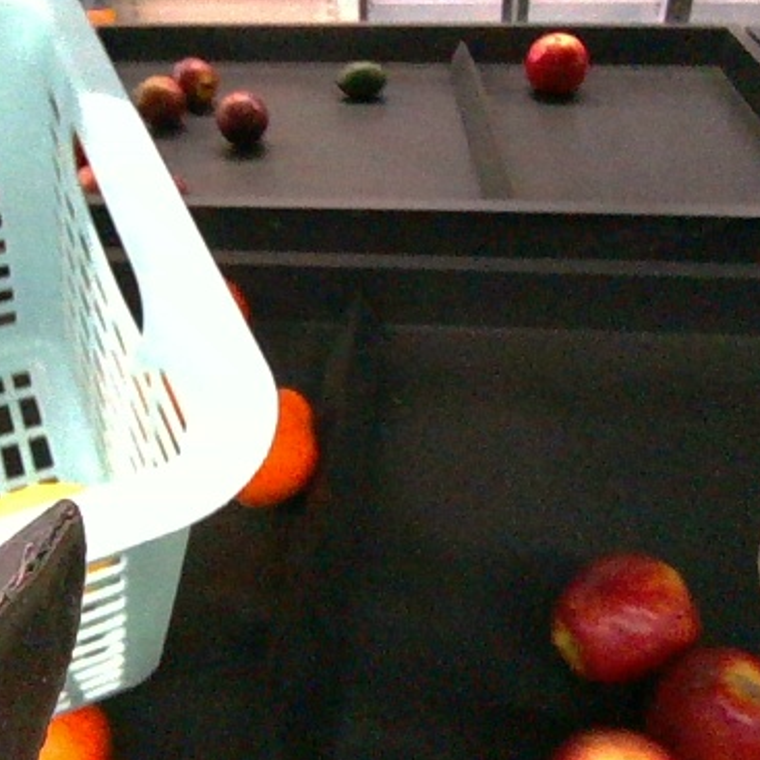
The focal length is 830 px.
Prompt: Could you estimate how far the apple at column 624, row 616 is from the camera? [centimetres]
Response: 48.9

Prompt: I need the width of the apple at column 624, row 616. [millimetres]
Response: 87

